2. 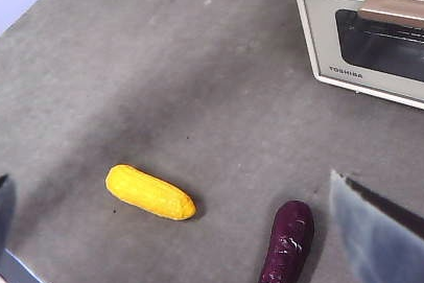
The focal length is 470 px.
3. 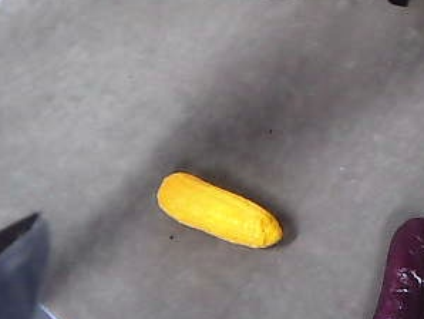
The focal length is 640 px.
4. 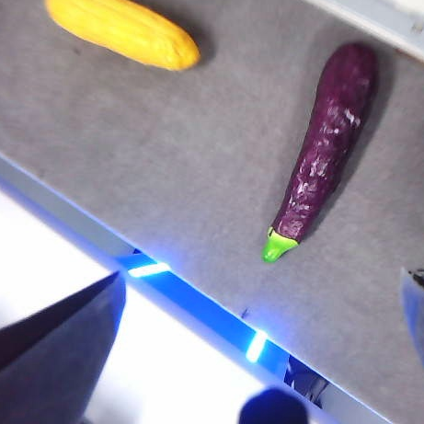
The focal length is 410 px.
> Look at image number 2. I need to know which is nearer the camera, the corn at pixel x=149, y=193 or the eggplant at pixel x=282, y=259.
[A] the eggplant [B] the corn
A
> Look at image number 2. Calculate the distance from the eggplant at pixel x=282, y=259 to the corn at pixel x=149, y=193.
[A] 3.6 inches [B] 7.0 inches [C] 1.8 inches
B
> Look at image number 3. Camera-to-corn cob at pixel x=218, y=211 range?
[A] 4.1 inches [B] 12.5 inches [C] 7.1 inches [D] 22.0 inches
D
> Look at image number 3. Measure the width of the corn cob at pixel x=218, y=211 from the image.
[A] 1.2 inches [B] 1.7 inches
B
